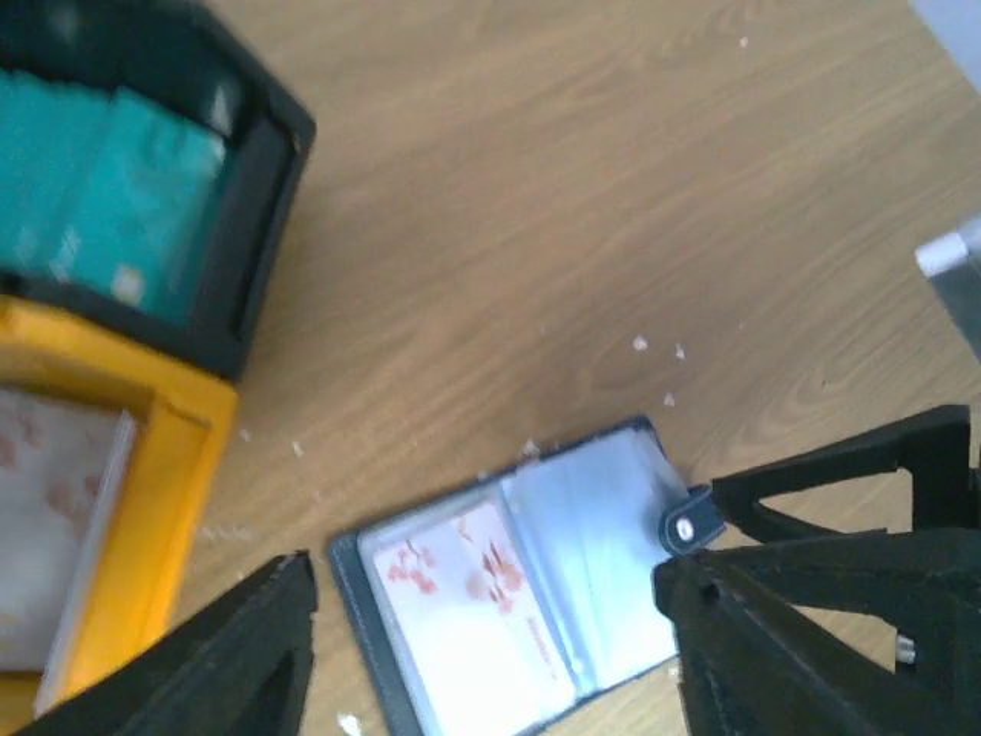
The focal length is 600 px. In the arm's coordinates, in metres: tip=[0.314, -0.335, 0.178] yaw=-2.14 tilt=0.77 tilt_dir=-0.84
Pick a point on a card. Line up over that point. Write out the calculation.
Card: at (488, 666)
Where the gripper would land: (395, 569)
Gap right in the image ≈ 0.038 m
Gap up in the image ≈ -0.037 m
Image right, in the arm's axes = (cos(yaw), sin(yaw)) = (cos(-2.14), sin(-2.14)) = (-0.539, -0.842)
Image up, in the arm's axes = (-sin(yaw), cos(yaw)) = (0.842, -0.539)
Move = gap right · image right + gap up · image up = 0.038 · (-0.539, -0.842) + (-0.037) · (0.842, -0.539) = (-0.052, -0.012) m
Target = tip + move = (0.314, -0.335) + (-0.052, -0.012) = (0.262, -0.347) m
Length of the move = √((-0.052)² + (-0.012)²) = 0.053 m
Lined up before the move (within 0.02 m)? 0.053 ≥ 0.02, so no
